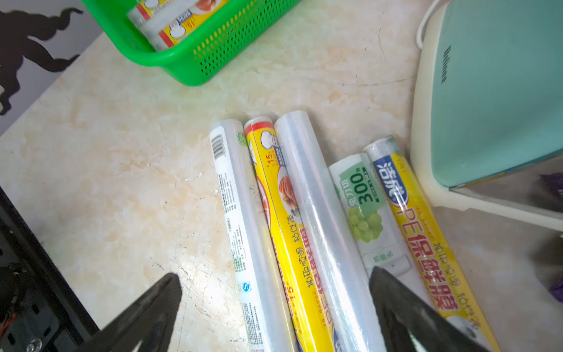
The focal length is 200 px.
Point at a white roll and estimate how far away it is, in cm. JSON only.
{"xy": [335, 251], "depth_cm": 20.5}
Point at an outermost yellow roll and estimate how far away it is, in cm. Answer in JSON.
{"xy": [311, 318], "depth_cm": 19.4}
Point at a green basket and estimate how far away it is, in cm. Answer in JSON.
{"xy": [194, 60], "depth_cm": 26.7}
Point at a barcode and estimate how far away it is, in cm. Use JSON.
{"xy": [218, 145], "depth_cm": 24.9}
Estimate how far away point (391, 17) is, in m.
0.321
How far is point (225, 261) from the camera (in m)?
0.254
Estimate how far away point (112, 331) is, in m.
0.063
